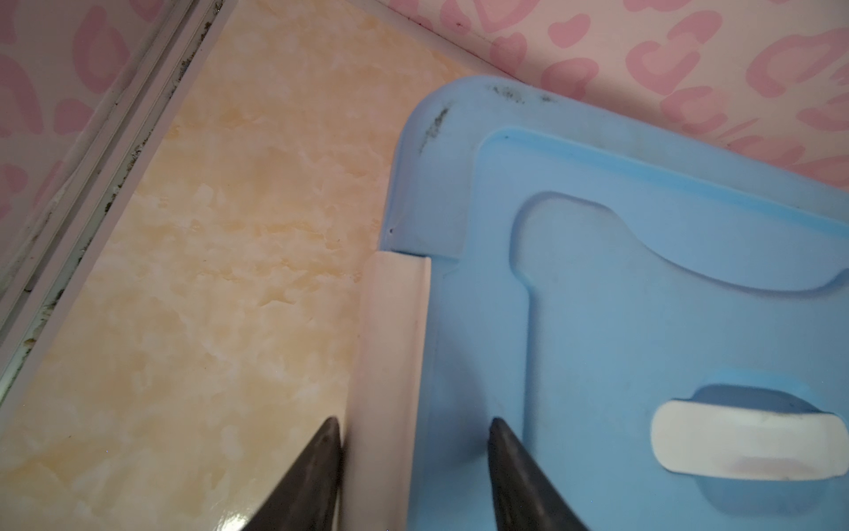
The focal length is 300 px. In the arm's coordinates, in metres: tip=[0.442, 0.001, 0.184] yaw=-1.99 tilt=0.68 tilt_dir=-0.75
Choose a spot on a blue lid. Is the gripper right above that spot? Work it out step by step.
Blue lid: pixel (641, 264)
Going straight down, the gripper lands at: (411, 436)
Offset right in the image ≈ 0.096 m
Offset up in the image ≈ 0.055 m
Image right, in the arm's axes = (cos(yaw), sin(yaw)) = (cos(-1.99), sin(-1.99)) = (-0.407, -0.913)
Image up, in the arm's axes = (-sin(yaw), cos(yaw)) = (0.913, -0.407)
Move = offset right * image right + offset up * image up = 0.096 * (-0.407, -0.913) + 0.055 * (0.913, -0.407) = (0.011, -0.110) m
New position = tip + move = (0.442, 0.001) + (0.011, -0.110) = (0.453, -0.109) m
Distance to move = sqrt(0.011^2 + (-0.110)^2) = 0.111 m
Lined up (within 0.02 m)? 0.111 >= 0.02, so no
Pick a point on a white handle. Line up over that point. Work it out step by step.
White handle: pixel (717, 441)
Going straight down, the gripper lands at: (411, 436)
Offset right in the image ≈ 0.122 m
Offset up in the image ≈ -0.010 m
Image right, in the arm's axes = (cos(yaw), sin(yaw)) = (cos(-1.99), sin(-1.99)) = (-0.407, -0.913)
Image up, in the arm's axes = (-sin(yaw), cos(yaw)) = (0.913, -0.407)
Move = offset right * image right + offset up * image up = 0.122 * (-0.407, -0.913) + (-0.010) * (0.913, -0.407) = (-0.059, -0.107) m
New position = tip + move = (0.442, 0.001) + (-0.059, -0.107) = (0.383, -0.106) m
Distance to move = sqrt((-0.059)^2 + (-0.107)^2) = 0.122 m
Lined up to begin with (within 0.02 m)? 0.122 >= 0.02, so no
